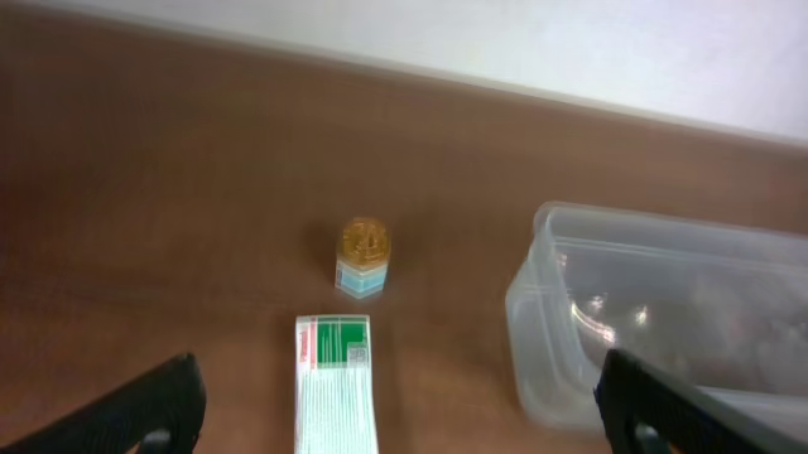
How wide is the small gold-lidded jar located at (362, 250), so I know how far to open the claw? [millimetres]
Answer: 38 mm
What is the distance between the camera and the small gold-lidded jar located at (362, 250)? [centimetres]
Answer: 30.1 cm
